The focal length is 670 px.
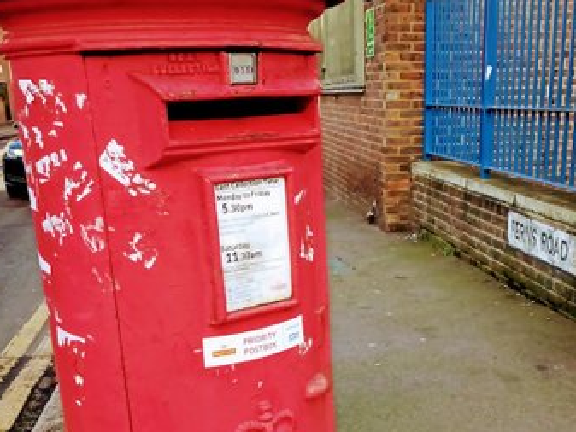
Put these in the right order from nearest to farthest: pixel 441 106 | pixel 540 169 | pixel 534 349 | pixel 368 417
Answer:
pixel 368 417 < pixel 534 349 < pixel 540 169 < pixel 441 106

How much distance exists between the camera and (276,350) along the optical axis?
1643 mm

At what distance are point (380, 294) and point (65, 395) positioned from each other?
11.1ft

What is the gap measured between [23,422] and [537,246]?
3270 millimetres

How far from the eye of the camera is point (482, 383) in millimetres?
3315

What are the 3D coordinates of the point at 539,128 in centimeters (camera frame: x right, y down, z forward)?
(179, -62, 462)

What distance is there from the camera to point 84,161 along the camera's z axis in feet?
4.91

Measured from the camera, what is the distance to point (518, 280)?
467cm

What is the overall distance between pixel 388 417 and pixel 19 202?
902 cm

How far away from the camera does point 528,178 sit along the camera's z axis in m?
4.73

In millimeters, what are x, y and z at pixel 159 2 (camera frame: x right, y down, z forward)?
(-261, -441, 1431)

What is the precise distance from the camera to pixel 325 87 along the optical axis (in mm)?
9304

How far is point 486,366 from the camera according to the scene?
3.51m

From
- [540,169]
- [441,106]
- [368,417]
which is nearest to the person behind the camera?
[368,417]

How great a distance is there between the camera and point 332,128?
9147 mm

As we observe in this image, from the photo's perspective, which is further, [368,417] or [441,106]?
[441,106]

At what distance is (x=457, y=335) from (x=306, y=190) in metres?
2.63

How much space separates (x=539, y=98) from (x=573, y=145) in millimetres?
579

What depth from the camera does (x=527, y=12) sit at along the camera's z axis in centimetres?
490

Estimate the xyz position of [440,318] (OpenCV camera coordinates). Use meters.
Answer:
(1.00, 0.67, 4.28)

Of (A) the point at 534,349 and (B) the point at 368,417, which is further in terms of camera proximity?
(A) the point at 534,349

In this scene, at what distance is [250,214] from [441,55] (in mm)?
5054

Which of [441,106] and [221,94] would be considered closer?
[221,94]
